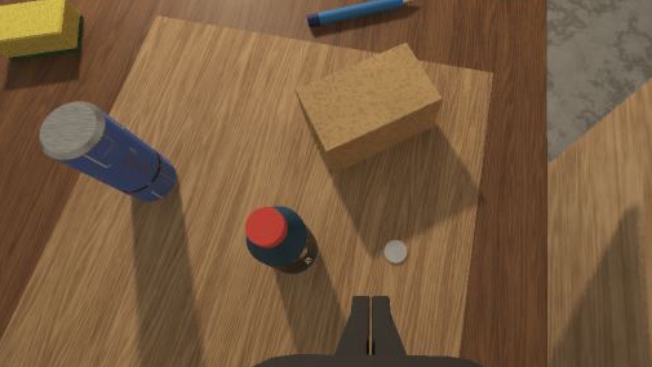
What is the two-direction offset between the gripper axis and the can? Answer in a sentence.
To point right at the can, I need to shift 223 millimetres left and 43 millimetres up.
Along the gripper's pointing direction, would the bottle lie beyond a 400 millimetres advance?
Nope.
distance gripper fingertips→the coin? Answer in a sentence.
The coin sits 270 millimetres from the gripper's fingertips.
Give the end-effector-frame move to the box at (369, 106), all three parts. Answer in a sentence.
In the tool frame, the box at (369, 106) is offset from the fingertips by 2 millimetres left, 81 millimetres up and 269 millimetres forward.
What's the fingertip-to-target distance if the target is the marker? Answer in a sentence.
From the end effector fingertips to the marker it is 446 millimetres.
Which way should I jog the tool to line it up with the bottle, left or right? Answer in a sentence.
Compared with the jaws, the bottle is off to the left.
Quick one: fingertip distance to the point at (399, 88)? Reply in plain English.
Straight-line range from the fingertips to the point at (399, 88): 298 millimetres.
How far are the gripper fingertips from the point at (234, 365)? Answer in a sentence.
Distance from the claw tips to the point at (234, 365) is estimated at 298 millimetres.
